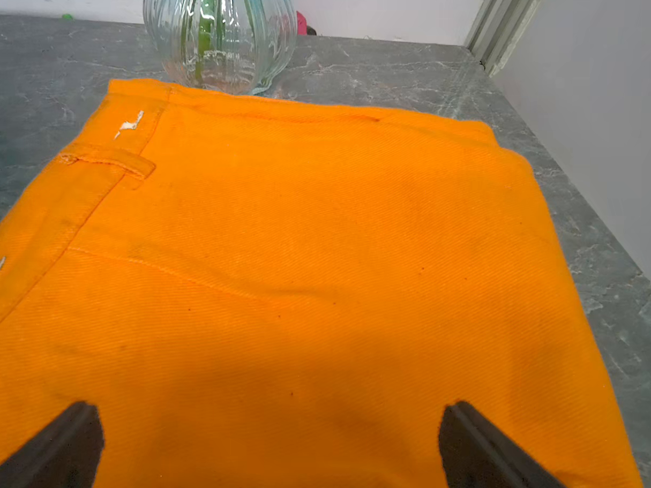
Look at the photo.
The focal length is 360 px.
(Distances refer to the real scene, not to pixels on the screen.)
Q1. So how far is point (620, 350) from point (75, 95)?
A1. 0.389 m.

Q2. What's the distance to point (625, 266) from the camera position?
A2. 0.277 m.

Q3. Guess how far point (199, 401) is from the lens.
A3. 0.148 m.

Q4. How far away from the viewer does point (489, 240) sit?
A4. 0.239 m.

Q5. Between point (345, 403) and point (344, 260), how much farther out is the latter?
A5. 0.040 m.

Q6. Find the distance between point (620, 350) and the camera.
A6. 0.230 m.

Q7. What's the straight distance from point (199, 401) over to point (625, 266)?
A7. 0.282 m.

